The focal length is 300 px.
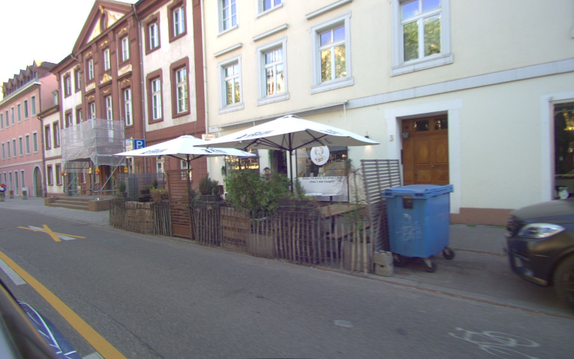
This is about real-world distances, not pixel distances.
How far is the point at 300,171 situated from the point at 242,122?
315 cm

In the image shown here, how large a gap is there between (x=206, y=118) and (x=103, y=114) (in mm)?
10872

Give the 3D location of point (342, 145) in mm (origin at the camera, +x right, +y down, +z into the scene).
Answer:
(1712, -911, 8497)

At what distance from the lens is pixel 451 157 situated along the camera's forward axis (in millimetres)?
8453

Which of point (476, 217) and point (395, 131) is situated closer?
point (476, 217)

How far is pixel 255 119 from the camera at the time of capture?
1212cm

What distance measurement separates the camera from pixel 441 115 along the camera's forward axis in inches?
337

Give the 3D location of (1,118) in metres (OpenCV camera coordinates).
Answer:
(-35.55, -7.42, 37.67)

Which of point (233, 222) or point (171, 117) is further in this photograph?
point (171, 117)

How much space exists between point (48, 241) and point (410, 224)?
953 cm

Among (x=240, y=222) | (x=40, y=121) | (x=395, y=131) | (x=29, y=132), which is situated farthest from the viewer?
(x=29, y=132)

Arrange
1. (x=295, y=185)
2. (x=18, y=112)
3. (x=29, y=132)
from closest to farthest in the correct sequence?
1. (x=295, y=185)
2. (x=29, y=132)
3. (x=18, y=112)

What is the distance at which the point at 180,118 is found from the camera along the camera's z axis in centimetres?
1526

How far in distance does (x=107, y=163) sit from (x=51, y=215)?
3797 mm

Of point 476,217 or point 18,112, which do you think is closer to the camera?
point 476,217

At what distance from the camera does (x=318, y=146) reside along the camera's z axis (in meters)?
9.04

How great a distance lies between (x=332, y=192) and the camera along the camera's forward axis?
10.1 meters

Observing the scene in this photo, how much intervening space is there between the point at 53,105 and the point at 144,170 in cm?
2033

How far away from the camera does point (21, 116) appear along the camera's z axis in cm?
3282

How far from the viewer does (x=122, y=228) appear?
33.0 feet

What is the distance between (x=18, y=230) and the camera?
35.0 ft

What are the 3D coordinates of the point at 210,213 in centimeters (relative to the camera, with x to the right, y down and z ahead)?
(-172, 81, 708)

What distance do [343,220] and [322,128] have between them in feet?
8.59
